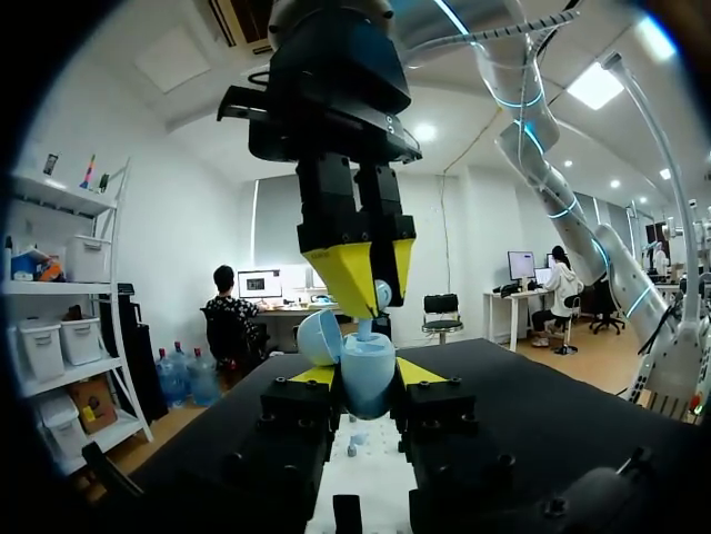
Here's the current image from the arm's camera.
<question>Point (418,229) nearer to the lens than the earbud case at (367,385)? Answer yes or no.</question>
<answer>No</answer>
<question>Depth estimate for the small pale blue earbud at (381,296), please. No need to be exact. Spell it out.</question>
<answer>Eleven centimetres</answer>
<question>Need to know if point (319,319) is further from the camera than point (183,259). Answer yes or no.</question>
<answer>No</answer>
